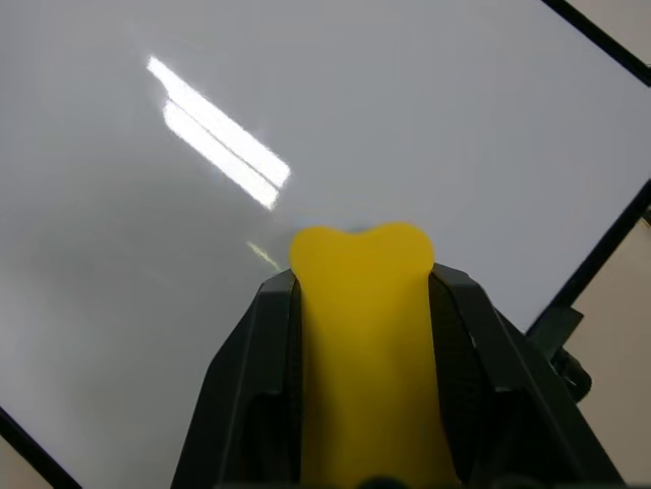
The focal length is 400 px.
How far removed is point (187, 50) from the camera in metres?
0.148

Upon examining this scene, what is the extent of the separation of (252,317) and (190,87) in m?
0.108

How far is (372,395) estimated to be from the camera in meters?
0.081

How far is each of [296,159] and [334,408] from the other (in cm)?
9.1

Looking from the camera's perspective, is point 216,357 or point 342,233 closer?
point 216,357

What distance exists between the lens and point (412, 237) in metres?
0.095

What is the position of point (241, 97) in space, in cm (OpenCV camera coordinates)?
(-2.9, -5.4, 14.7)

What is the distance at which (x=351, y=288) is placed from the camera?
0.296ft

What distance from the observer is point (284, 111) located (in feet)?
0.481

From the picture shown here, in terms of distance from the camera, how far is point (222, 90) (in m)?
0.147

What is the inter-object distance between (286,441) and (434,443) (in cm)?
3.1

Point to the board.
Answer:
(154, 256)

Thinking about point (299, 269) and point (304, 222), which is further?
point (304, 222)

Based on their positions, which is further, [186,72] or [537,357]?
[186,72]

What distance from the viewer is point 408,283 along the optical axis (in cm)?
9.0

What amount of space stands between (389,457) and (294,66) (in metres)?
0.131

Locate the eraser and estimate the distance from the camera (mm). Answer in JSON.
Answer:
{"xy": [361, 336], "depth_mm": 86}

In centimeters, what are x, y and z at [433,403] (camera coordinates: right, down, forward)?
(2.3, 3.2, 8.0)

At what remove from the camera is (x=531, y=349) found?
66mm
